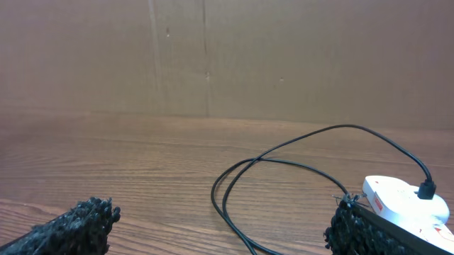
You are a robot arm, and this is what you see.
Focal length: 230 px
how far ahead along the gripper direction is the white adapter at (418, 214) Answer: The white adapter at (418, 214): 4.8 inches.
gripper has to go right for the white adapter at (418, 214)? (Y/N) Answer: Y.
